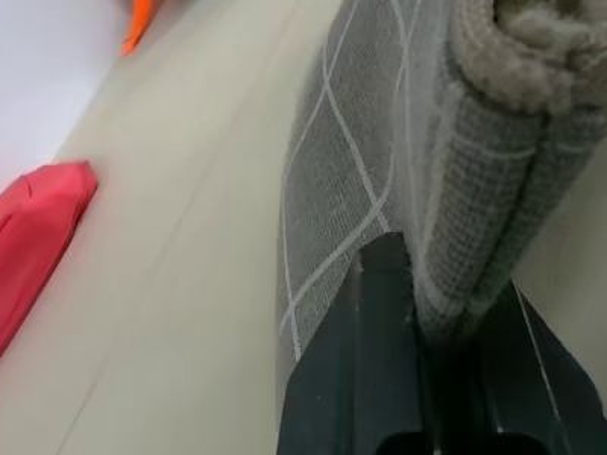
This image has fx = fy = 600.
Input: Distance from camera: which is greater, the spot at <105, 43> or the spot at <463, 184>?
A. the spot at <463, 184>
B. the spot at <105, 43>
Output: B.
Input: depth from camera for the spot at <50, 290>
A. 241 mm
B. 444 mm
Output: B.
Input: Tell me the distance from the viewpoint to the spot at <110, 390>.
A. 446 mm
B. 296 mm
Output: B.
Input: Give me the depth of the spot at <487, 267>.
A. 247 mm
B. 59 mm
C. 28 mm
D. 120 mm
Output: B.
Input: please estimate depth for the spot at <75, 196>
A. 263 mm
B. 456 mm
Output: B.
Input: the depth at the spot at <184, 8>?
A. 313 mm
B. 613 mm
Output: B.
